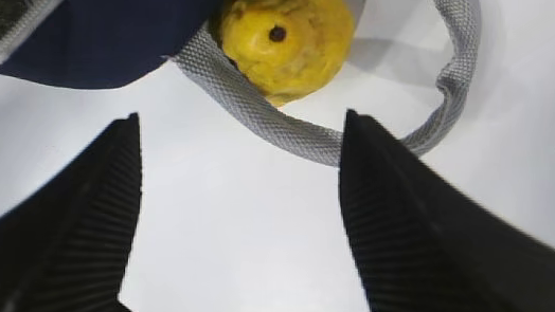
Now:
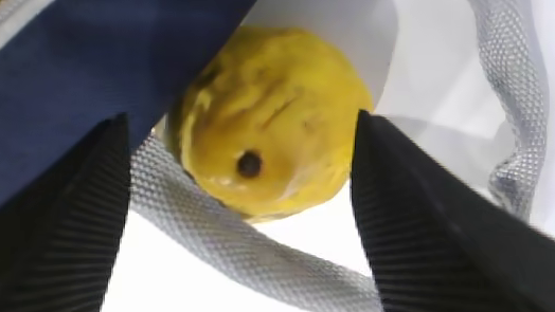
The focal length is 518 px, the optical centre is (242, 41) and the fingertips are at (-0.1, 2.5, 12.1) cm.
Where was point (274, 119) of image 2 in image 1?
[291, 12]
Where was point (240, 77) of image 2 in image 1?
out of view
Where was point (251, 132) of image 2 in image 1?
[278, 15]
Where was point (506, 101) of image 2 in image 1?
[449, 21]
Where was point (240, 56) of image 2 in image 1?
out of view
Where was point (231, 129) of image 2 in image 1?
[264, 13]
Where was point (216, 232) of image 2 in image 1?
[245, 97]
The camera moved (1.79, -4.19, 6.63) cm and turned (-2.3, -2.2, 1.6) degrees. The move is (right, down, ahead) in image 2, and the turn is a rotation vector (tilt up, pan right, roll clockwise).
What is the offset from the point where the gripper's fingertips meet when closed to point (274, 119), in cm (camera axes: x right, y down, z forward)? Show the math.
Same point in image 1: (291, 12)
Lens distortion: small
Without the rotation = (291, 12) rotated by (2.3, 2.2, -1.6) degrees = (310, -11)
Shift in y = -11 - 119 = -130 px
Pixels from centre = -11 - 41 = -52 px
Depth = (focal length × move down - pixels from centre × move ahead) / shift = (518 × (-4.19) - (-52) × 6.63) / (-130) = (-2170.42 - (-344.76)) / (-130) = -1825.66 / (-130) = 14.0 cm
Right of the camera = (x - centre x) × depth / focal length = (274 - 242) × 14.0 / 518 = 0.9 cm
Down from the camera = (y - centre y) × depth / focal length = (119 - 41) × 14.0 / 518 = 2.1 cm
From the fingertips = (right, down, depth) - fingertips = (0.9, 2.1, 14.0) - (-0.1, 2.5, 12.1) = (1.0, -0.4, 1.9) cm
Would closing now pinch that exact spot? no
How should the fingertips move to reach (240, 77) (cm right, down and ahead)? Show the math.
Same point in image 1: out of view, so can't triangulate
Estimated depth ≈ 15.0 cm
Right of the camera = (x - centre x) × depth / focal length = (240 - 242) × 15.0 / 518 = -0.1 cm
Down from the camera = (y - centre y) × depth / focal length = (77 - 41) × 15.0 / 518 = 1.0 cm
From the fingertips = (right, down, depth) - fingertips = (-0.1, 1.0, 15.0) - (-0.1, 2.5, 12.1) = (0.0, -1.5, 2.9) cm
Would closing now pinch that exact spot? no
